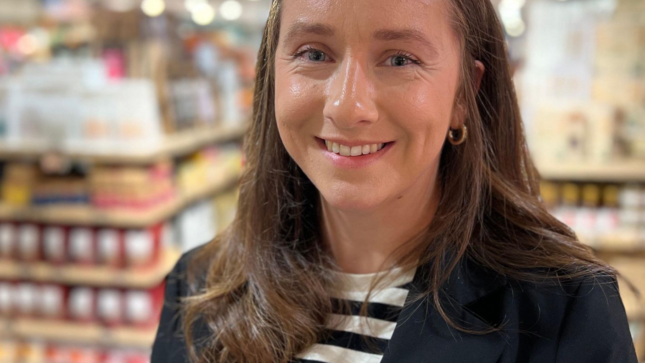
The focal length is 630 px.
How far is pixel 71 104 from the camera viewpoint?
3.40 meters

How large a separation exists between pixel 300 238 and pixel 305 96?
0.38m

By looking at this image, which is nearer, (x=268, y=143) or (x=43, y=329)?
(x=268, y=143)

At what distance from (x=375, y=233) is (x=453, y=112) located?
263 mm

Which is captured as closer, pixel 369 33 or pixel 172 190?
pixel 369 33

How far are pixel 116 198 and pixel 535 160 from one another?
2241mm

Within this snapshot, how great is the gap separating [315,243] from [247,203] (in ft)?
0.58

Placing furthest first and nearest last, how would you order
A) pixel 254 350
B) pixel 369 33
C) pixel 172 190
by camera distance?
pixel 172 190, pixel 254 350, pixel 369 33

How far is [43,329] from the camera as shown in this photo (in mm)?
3674

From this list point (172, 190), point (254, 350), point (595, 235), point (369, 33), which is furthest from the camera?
point (172, 190)

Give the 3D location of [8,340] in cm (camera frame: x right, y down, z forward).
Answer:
(-185, 94, 379)

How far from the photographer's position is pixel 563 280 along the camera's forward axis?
41.1 inches

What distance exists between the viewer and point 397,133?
39.8 inches

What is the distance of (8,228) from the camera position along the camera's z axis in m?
3.59

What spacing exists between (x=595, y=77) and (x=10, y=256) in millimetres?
3416

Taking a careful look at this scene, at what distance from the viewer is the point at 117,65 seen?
3911mm

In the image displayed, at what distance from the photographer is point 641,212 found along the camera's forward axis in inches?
124

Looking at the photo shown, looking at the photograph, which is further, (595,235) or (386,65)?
(595,235)

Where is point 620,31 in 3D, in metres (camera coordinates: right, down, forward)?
(1.58, -0.80, 3.27)

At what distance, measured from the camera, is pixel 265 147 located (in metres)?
1.30

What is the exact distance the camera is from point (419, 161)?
103cm

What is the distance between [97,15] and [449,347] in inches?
140

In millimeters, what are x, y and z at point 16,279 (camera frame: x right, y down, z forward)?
(-1771, 562, 3698)
